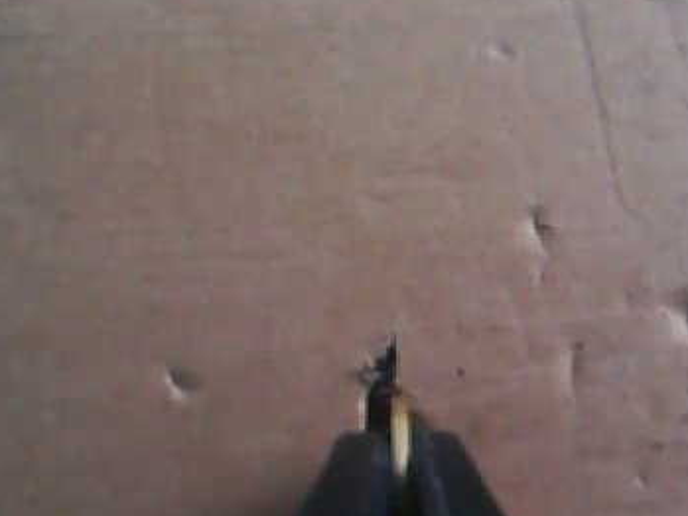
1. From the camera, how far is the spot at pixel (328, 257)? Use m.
Its depth is about 0.134 metres.
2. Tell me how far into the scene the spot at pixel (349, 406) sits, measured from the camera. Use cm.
12.6 centimetres from the camera.
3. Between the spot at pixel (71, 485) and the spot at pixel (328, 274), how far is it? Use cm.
Roughly 4.2 centimetres.
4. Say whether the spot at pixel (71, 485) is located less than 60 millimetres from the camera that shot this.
No
